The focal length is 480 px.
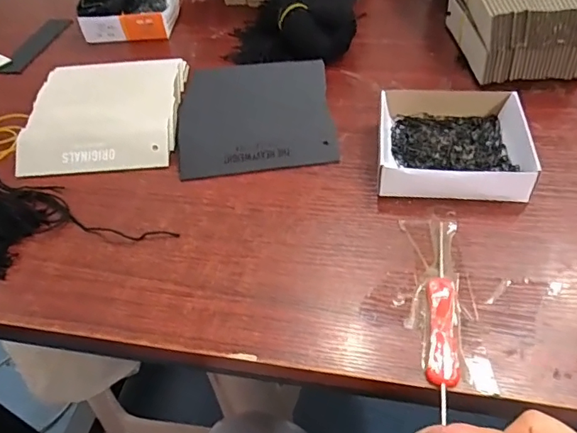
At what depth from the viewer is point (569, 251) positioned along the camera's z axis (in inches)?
11.66

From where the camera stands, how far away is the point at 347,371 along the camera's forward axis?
0.258 meters

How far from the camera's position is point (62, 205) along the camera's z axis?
36.6cm

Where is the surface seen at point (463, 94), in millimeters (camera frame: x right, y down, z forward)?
(146, -102, 401)

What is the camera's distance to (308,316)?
283mm

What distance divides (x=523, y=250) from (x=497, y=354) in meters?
0.079

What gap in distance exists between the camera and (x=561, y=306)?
10.61 inches

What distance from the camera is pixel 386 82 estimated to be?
46.0cm

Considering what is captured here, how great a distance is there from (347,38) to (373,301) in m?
0.299

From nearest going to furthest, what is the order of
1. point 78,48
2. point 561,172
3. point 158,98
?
point 561,172 < point 158,98 < point 78,48

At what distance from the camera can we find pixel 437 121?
0.398 m

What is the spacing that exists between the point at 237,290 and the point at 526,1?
1.070 feet

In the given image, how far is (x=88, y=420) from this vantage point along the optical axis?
893 mm

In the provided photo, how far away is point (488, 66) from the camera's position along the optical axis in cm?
42.2

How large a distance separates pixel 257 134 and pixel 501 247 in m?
0.202

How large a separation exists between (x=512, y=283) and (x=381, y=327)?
0.084m

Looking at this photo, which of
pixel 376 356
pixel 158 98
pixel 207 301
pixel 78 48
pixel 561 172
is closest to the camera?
pixel 376 356

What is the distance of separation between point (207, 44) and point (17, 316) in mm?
358

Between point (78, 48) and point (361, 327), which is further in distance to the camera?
point (78, 48)

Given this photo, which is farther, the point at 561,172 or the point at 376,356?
the point at 561,172

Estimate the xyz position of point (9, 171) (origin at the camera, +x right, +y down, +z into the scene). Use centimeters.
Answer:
(-22.9, -3.7, 39.7)

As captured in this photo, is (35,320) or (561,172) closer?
(35,320)

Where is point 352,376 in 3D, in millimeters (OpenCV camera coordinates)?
(34, 85, 257)
